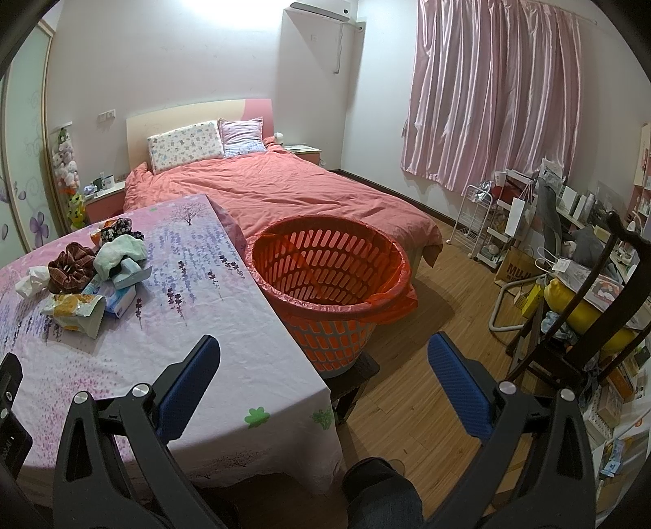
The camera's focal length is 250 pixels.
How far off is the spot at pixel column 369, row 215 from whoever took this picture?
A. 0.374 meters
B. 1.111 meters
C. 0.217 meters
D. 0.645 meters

B

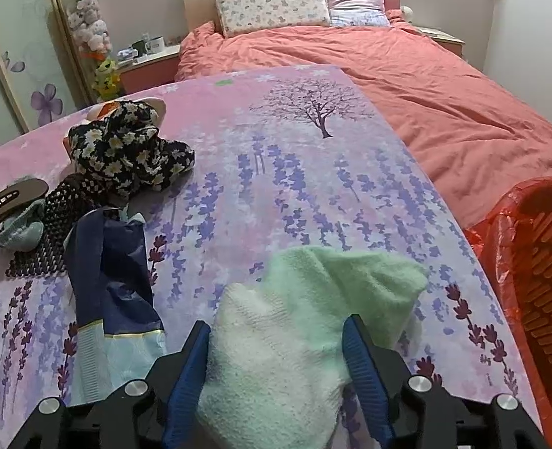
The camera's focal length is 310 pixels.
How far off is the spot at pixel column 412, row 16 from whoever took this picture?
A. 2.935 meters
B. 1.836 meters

B

